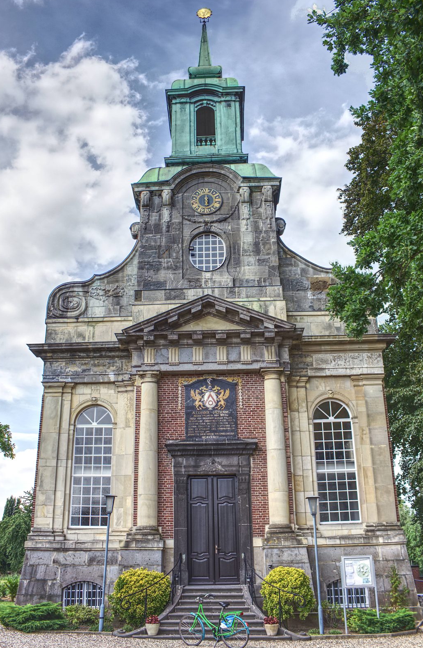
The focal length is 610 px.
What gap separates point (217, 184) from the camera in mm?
19173

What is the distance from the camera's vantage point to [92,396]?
689 inches

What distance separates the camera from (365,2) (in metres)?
12.0

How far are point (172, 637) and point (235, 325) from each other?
791 cm

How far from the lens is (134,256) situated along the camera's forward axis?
1891cm

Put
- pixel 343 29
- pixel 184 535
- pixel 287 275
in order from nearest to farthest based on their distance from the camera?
pixel 343 29 → pixel 184 535 → pixel 287 275

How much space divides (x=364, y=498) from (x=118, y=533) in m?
6.55

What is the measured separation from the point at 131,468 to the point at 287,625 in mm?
5557

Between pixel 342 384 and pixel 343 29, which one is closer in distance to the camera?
pixel 343 29

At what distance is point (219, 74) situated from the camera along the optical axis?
22721mm

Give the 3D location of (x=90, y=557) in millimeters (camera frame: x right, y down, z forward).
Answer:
(-3123, 6014, 15807)

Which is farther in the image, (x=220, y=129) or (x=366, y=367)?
(x=220, y=129)

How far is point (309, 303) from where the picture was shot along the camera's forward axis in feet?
59.2

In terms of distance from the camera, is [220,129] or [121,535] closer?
[121,535]

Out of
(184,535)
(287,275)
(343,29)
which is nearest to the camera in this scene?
(343,29)

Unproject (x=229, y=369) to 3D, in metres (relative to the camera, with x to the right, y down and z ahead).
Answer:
(0.49, 1.23, 16.73)

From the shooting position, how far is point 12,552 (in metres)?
29.2

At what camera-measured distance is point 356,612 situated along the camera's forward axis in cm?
1365

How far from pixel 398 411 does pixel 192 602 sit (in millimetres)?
11034

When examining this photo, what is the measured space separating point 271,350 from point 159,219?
544 cm

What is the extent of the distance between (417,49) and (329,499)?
36.4 ft

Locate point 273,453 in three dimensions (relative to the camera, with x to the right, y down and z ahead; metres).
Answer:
(1.60, 3.36, 15.90)

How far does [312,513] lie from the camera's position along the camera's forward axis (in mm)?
14167
